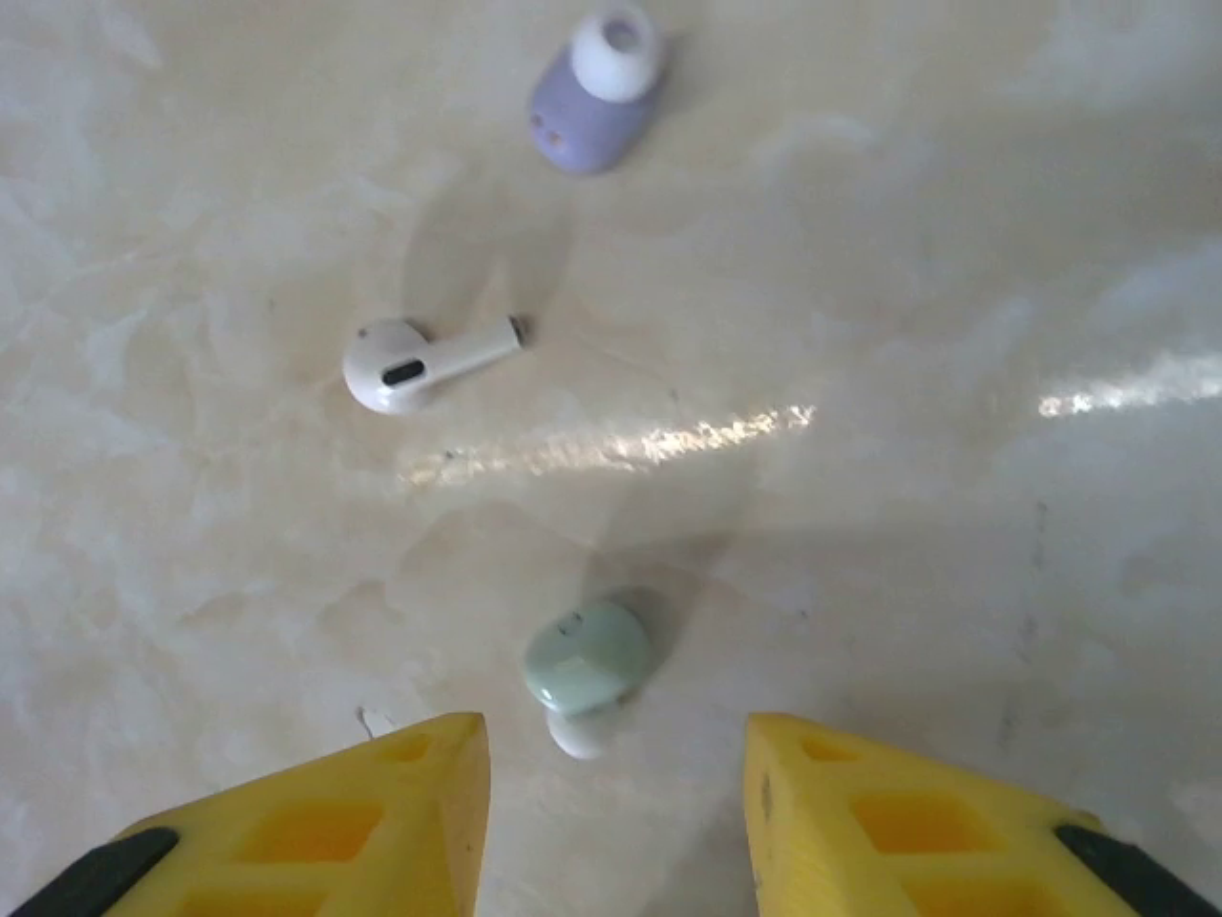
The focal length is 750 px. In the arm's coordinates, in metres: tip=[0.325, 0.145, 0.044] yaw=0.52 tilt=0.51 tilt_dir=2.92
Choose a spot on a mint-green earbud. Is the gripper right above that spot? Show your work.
Mint-green earbud: pixel (587, 660)
Spot straight below the gripper: (694, 653)
Gap right in the image ≈ -0.014 m
Gap up in the image ≈ 0.002 m
Image right, in the arm's axes = (cos(yaw), sin(yaw)) = (cos(0.52), sin(0.52)) = (0.868, 0.497)
Image up, in the arm's axes = (-sin(yaw), cos(yaw)) = (-0.497, 0.868)
Move = gap right × image right + gap up × image up = -0.014 × (0.868, 0.497) + 0.002 × (-0.497, 0.868) = (-0.013, -0.005) m
Goal = tip + move = (0.325, 0.145) + (-0.013, -0.005) = (0.312, 0.140) m
Length of the move = √((-0.013)² + (-0.005)²) = 0.014 m
Lined up (within 0.02 m)? 0.014 < 0.02, so yes
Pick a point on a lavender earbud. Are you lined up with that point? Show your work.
Lavender earbud: pixel (596, 86)
Spot straight below the gripper: (694, 653)
Gap right in the image ≈ -0.009 m
Gap up in the image ≈ 0.086 m
Image right, in the arm's axes = (cos(yaw), sin(yaw)) = (cos(0.52), sin(0.52)) = (0.868, 0.497)
Image up, in the arm's axes = (-sin(yaw), cos(yaw)) = (-0.497, 0.868)
Move = gap right × image right + gap up × image up = -0.009 × (0.868, 0.497) + 0.086 × (-0.497, 0.868) = (-0.051, 0.070) m
Goal = tip + move = (0.325, 0.145) + (-0.051, 0.070) = (0.274, 0.215) m
Length of the move = √((-0.051)² + 0.070²) = 0.087 m
Lined up (within 0.02 m)? 0.087 ≥ 0.02, so no
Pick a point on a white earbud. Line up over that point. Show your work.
White earbud: pixel (424, 360)
Spot straight below the gripper: (694, 653)
Gap right in the image ≈ -0.042 m
Gap up in the image ≈ 0.049 m
Image right, in the arm's axes = (cos(yaw), sin(yaw)) = (cos(0.52), sin(0.52)) = (0.868, 0.497)
Image up, in the arm's axes = (-sin(yaw), cos(yaw)) = (-0.497, 0.868)
Move = gap right × image right + gap up × image up = -0.042 × (0.868, 0.497) + 0.049 × (-0.497, 0.868) = (-0.061, 0.022) m
Goal = tip + move = (0.325, 0.145) + (-0.061, 0.022) = (0.264, 0.167) m
Length of the move = √((-0.061)² + 0.022²) = 0.065 m
Already lined up (within 0.02 m)? 0.065 ≥ 0.02, so no
